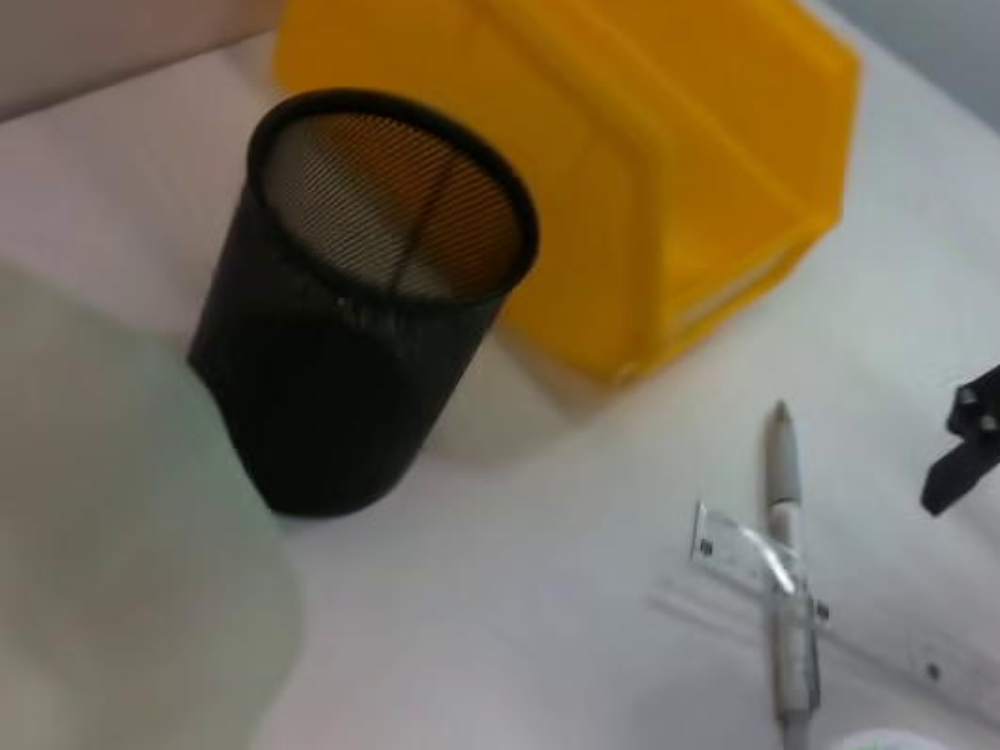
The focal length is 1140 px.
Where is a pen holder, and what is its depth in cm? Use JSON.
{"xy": [368, 298], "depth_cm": 29.1}
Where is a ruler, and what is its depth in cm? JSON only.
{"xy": [887, 658], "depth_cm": 41.8}
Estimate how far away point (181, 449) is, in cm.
29.5
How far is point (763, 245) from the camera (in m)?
0.448
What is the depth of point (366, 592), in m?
0.349
